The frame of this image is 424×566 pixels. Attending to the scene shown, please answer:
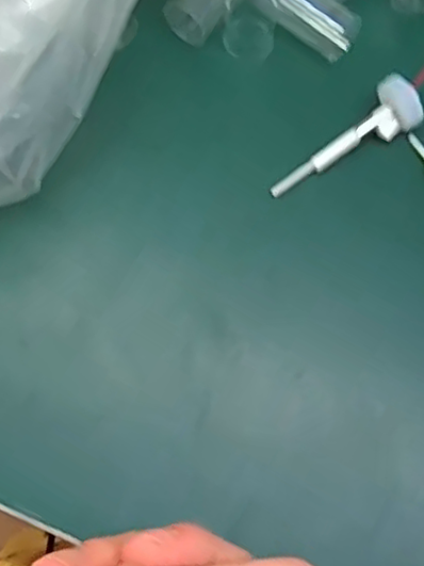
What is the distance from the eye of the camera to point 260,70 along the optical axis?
0.289 m

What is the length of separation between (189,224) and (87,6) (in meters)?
0.088

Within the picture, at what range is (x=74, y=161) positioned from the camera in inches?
10.47

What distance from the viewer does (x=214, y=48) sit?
0.291 metres

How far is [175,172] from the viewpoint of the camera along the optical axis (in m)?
0.272

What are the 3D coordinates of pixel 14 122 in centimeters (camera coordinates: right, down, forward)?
(-6.9, -5.6, 23.5)

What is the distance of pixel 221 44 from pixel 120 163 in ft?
0.238

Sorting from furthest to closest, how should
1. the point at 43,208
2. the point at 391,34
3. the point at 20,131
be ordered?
the point at 391,34 > the point at 43,208 > the point at 20,131

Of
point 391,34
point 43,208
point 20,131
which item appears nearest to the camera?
point 20,131

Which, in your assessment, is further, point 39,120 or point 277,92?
point 277,92

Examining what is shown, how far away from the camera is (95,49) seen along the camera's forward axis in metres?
0.244

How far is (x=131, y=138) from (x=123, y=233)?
0.131ft

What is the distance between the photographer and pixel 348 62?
0.945ft

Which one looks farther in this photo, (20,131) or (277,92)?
(277,92)

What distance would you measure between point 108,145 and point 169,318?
7.3 cm

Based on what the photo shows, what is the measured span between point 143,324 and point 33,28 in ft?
0.368

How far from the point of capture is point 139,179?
26.9cm

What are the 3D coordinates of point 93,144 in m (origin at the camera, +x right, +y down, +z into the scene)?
(-0.047, -0.055, 0.269)

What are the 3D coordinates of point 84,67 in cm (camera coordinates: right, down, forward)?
(-4.7, -7.9, 24.6)

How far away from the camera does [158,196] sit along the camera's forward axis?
10.57 inches

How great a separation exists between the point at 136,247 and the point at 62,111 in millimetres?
59

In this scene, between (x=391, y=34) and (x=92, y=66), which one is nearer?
(x=92, y=66)

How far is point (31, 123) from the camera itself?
241mm
